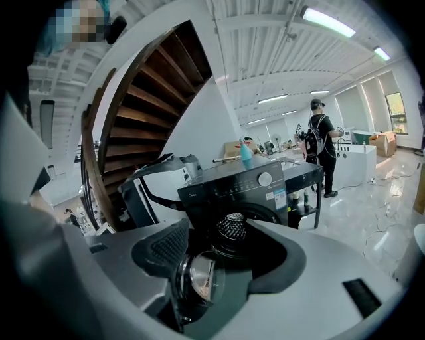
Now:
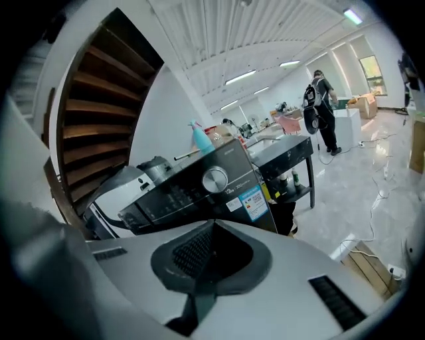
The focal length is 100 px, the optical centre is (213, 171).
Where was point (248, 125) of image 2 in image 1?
[271, 144]
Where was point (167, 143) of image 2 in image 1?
[201, 145]
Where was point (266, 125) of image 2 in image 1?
[288, 146]
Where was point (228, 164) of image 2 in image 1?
[272, 172]
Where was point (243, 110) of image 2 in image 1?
[268, 128]
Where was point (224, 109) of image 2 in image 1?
[251, 124]
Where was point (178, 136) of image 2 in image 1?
[212, 142]
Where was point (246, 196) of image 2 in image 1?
[277, 192]
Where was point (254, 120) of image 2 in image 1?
[277, 140]
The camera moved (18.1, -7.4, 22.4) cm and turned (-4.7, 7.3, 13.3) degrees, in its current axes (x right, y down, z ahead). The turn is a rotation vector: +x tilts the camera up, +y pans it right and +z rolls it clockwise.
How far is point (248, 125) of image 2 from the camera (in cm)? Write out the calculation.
In image 1: (271, 144)
Lens distortion: too large to triangulate
Depth: about 579.8 cm
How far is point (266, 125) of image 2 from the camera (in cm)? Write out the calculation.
In image 1: (288, 146)
Lens distortion: too large to triangulate
Depth: about 556.5 cm
